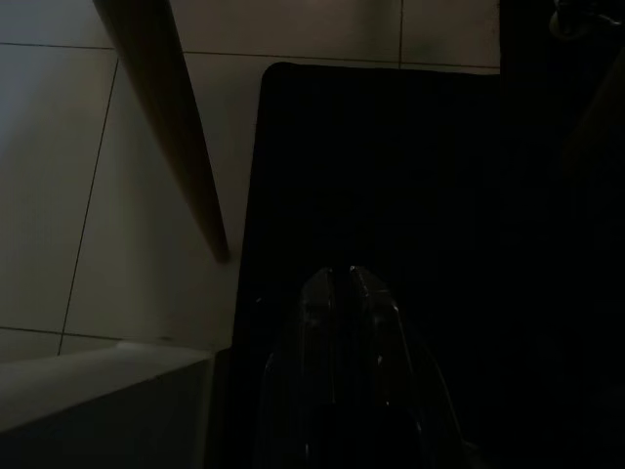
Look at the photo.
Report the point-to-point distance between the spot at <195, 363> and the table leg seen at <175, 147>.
32.4 centimetres
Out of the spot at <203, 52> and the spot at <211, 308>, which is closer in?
the spot at <211, 308>
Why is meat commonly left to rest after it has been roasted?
Resting allows the meat to retain more of its juices when it is carved.
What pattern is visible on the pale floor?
The pale floor is divided by thin, dark lines into a grid of tiles.
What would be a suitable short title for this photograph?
Gripper in a Dimly Lit Room
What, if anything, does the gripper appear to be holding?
The gripper does not appear to be holding anything.
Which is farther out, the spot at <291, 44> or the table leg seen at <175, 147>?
the spot at <291, 44>
